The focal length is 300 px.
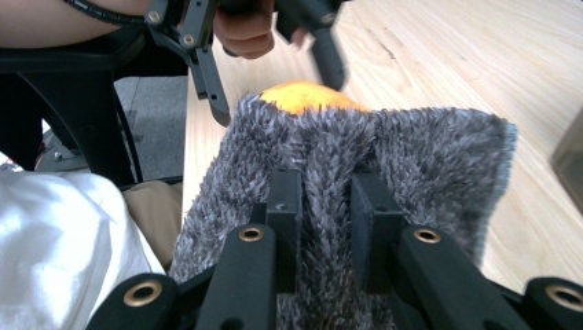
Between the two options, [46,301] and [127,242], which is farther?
[127,242]

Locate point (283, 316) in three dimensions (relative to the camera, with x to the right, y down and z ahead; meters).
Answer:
(-0.002, 0.045, 0.089)

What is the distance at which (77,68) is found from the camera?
0.340 metres

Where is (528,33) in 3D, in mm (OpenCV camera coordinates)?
(324, -181, 404)

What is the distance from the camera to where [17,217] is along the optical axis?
0.260 meters

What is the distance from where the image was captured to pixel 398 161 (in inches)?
3.87

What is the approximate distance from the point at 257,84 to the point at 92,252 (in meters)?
0.243

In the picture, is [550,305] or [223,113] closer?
[550,305]

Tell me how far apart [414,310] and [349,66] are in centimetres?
35.3

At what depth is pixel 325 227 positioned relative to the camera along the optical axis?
0.089 m

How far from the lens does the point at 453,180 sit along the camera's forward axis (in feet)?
0.326

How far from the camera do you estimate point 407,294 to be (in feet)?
0.216

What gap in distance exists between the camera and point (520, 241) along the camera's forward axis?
8.34 inches

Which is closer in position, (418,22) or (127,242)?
(127,242)

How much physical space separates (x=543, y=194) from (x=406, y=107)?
14.1cm

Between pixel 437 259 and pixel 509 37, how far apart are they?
0.470 metres

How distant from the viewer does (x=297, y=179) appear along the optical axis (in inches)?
3.53
